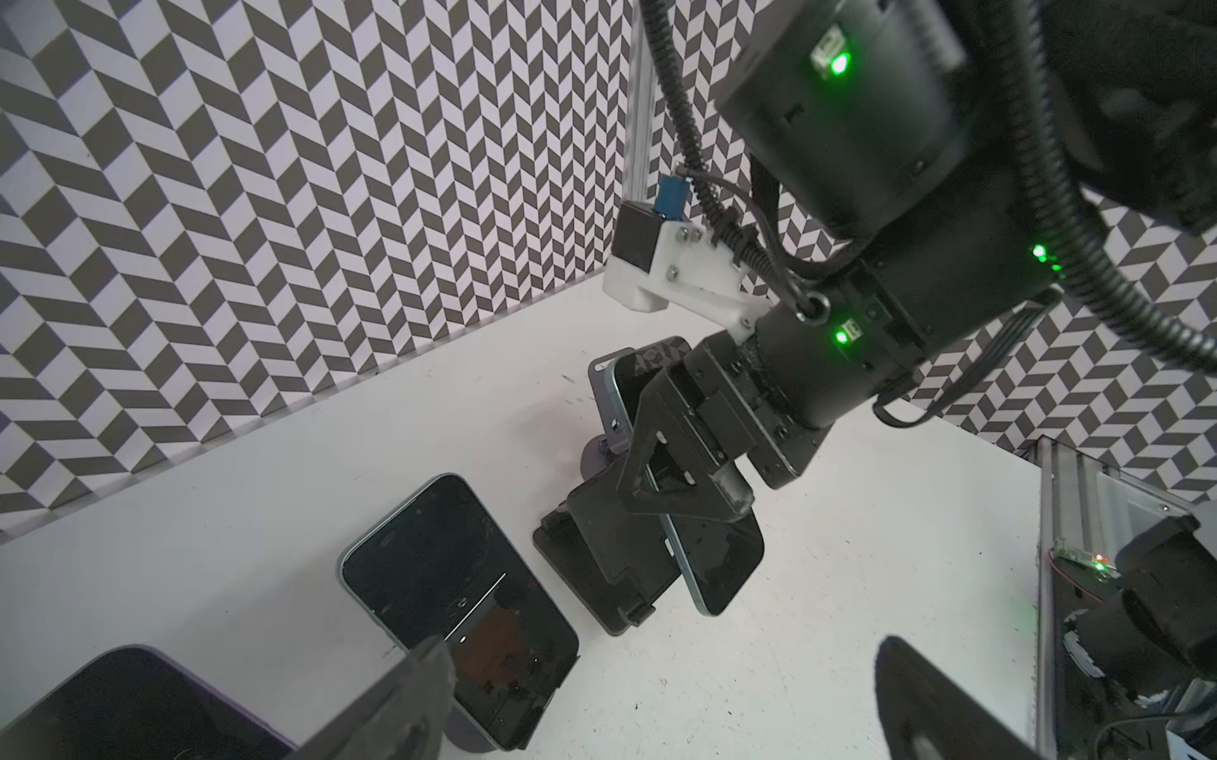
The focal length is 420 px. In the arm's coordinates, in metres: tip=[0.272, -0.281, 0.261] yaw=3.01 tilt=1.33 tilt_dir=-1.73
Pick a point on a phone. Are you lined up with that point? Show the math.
Phone: pixel (437, 576)
Going straight down, the gripper lands: below the image
Error right in the image ~ -0.102 m
Error up in the image ~ 0.083 m
Image right, in the arm's axes = (cos(yaw), sin(yaw)) = (cos(3.01), sin(3.01)) = (-0.991, 0.131)
Image up, in the arm's axes = (-sin(yaw), cos(yaw)) = (-0.131, -0.991)
Move = error right * image right + error up * image up = -0.102 * (-0.991, 0.131) + 0.083 * (-0.131, -0.991) = (0.090, -0.096) m
Goal = tip + move = (0.272, -0.281) + (0.090, -0.096) = (0.362, -0.377) m
Length of the move = sqrt(0.090**2 + (-0.096)**2) = 0.132 m
Lined up (within 0.02 m)? 0.132 >= 0.02, so no
